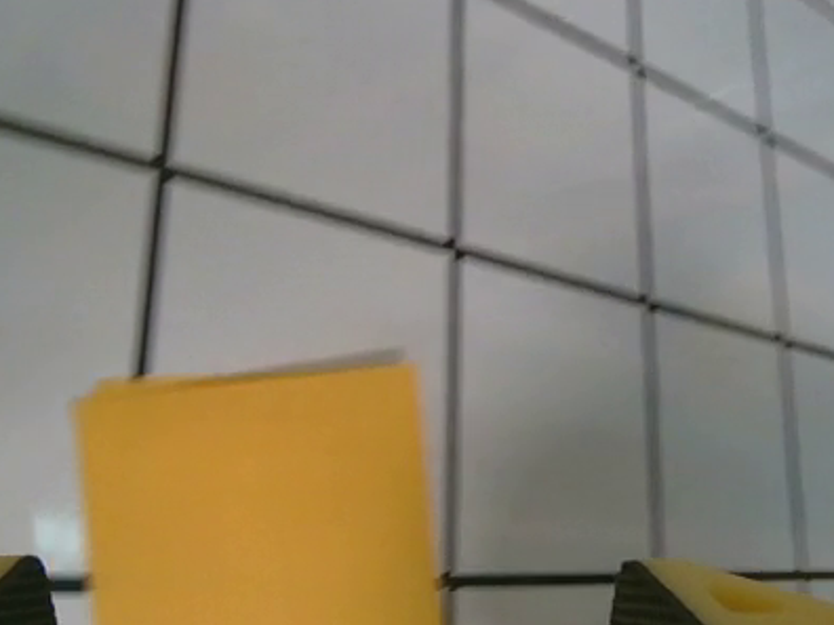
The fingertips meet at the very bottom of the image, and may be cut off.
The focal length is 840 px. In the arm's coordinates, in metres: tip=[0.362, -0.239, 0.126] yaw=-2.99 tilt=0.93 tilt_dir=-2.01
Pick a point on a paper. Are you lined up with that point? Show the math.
Paper: pixel (262, 562)
Where the gripper would land if lowered straight down: (29, 560)
Offset right in the image ~ 0.057 m
Offset up in the image ~ -0.003 m
Image right, in the arm's axes = (cos(yaw), sin(yaw)) = (cos(-2.99), sin(-2.99)) = (-0.989, -0.151)
Image up, in the arm's axes = (-sin(yaw), cos(yaw)) = (0.151, -0.989)
Move = offset right * image right + offset up * image up = 0.057 * (-0.989, -0.151) + (-0.003) * (0.151, -0.989) = (-0.057, -0.006) m
New position = tip + move = (0.362, -0.239) + (-0.057, -0.006) = (0.305, -0.245) m
Length of the move = sqrt((-0.057)**2 + (-0.006)**2) = 0.057 m
Lined up (within 0.02 m)? 0.057 >= 0.02, so no
